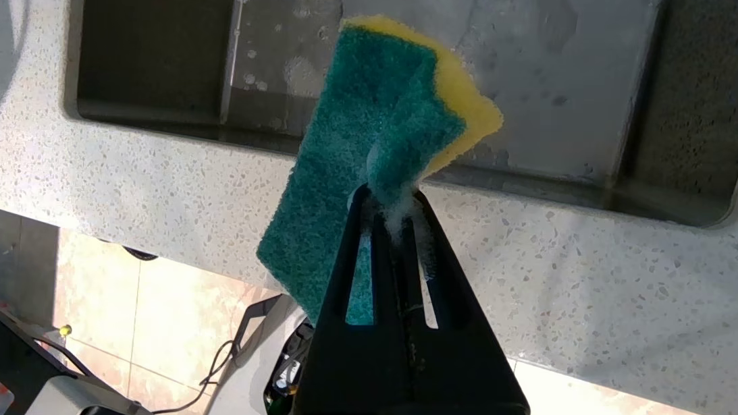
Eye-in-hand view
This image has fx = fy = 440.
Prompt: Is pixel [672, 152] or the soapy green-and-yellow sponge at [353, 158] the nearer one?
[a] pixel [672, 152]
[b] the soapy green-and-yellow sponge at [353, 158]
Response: [b]

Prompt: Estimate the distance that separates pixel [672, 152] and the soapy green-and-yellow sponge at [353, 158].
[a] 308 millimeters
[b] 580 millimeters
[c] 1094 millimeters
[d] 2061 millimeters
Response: [a]

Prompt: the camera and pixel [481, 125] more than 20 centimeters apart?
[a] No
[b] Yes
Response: [a]

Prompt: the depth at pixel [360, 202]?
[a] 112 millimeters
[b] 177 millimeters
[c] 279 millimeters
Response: [a]

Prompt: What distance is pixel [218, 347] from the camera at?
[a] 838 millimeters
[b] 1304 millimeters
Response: [b]

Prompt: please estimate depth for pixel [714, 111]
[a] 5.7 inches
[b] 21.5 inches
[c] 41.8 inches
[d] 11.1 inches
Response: [d]

